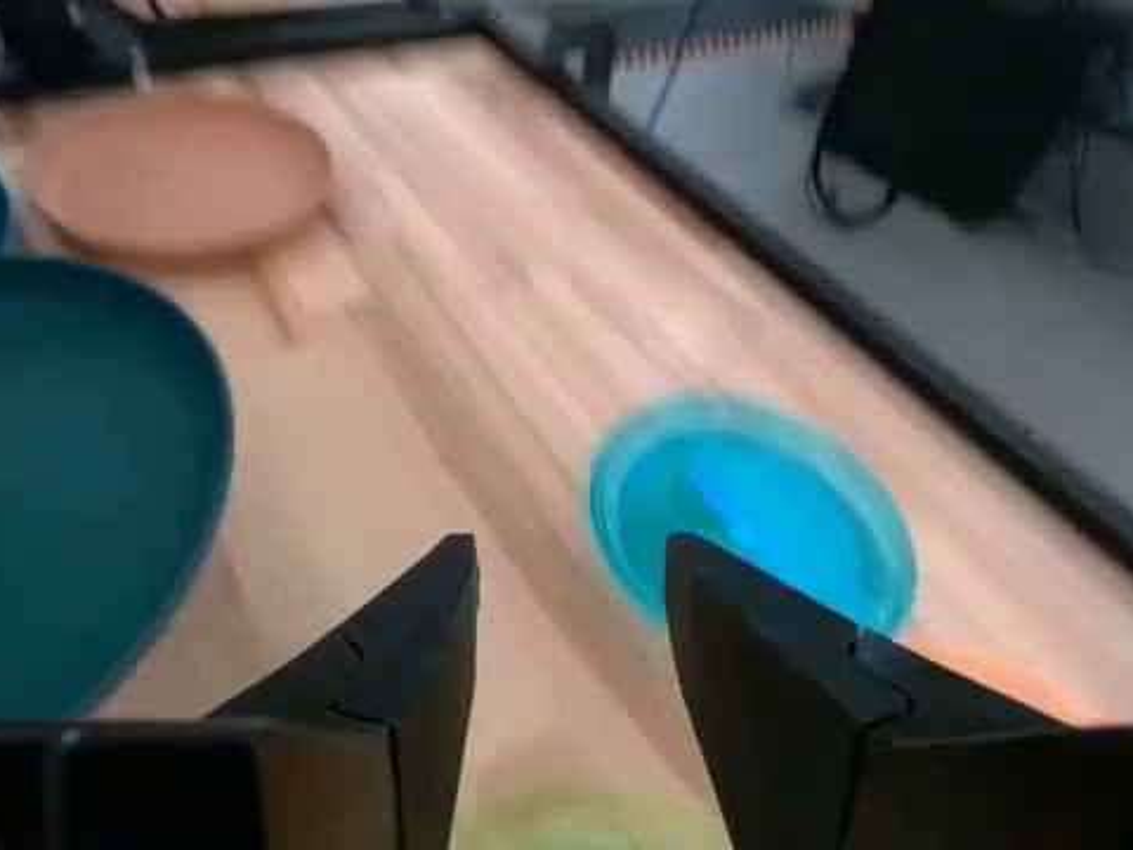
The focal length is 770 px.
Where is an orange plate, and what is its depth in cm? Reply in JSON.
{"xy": [175, 178], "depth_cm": 51.4}
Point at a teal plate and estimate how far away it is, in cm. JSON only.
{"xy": [716, 471], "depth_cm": 39.7}
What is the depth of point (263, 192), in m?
0.513
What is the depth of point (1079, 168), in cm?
252.4
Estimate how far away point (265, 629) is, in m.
0.310
